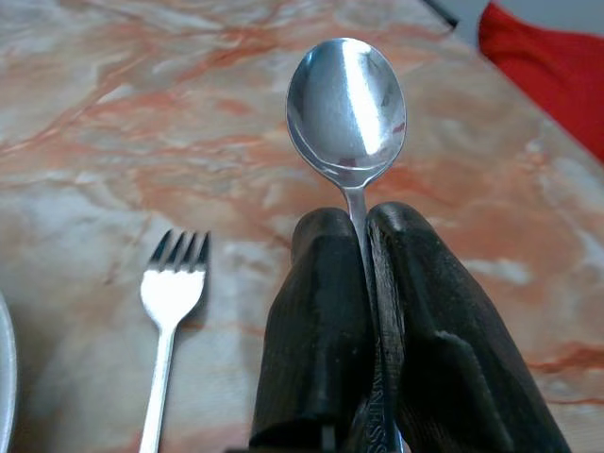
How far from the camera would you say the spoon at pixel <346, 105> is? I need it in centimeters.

11.7 cm

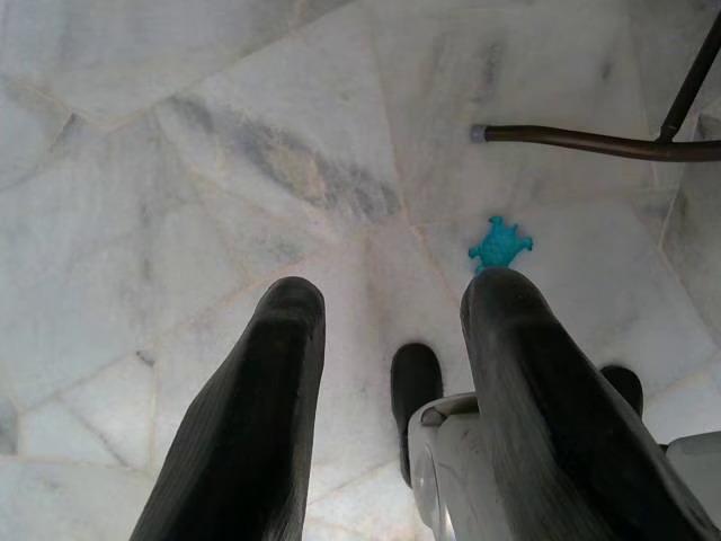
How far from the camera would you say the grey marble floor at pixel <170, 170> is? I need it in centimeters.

67.1 cm

